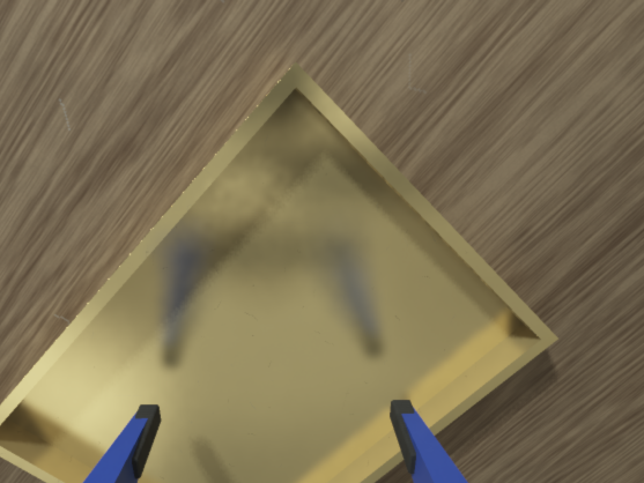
Q1. How far should the end effector advance along its axis to be level with the tray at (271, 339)?
A1. 17 millimetres

Q2. sideways + vertical offset from gripper axis to the tray
A2. Left by 2 millimetres / up by 17 millimetres

Q3. In this wrist-cam shot, is the point at (598, 354) right of the fingers? Yes or no?
A3. Yes

Q4. Alignment to the point at (260, 202), two components please: lateral and vertical.
A4. Left by 4 millimetres / up by 65 millimetres

Q5. how much sideways and how much vertical for the gripper to target the point at (518, 200)
A5. Right by 78 millimetres / up by 64 millimetres

